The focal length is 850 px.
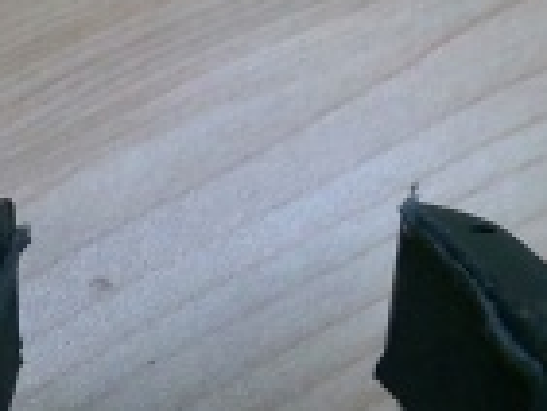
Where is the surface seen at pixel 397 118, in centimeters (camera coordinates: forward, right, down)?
(15.3, 2.1, -1.5)

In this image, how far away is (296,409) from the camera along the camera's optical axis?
4.88 inches

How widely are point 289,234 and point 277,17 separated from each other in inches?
1.80

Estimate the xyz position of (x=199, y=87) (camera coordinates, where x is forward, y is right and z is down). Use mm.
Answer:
(149, -14, -21)

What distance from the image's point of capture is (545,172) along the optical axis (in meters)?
0.15

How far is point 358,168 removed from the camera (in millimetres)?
147

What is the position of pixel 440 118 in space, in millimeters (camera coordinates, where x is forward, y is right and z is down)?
(155, 28, -15)

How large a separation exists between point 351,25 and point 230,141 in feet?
0.12

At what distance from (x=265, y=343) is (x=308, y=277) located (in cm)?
1.3

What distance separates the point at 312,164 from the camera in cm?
14.5

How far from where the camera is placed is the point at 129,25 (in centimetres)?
15.3

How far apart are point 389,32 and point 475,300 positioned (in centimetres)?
8.7

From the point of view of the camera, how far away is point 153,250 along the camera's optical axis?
0.13 m

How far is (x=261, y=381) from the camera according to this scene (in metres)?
0.12

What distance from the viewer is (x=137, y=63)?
0.489 feet

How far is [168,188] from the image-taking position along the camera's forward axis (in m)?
0.14

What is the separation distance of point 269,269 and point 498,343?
0.06 m

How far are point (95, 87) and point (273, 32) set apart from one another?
3.5 cm
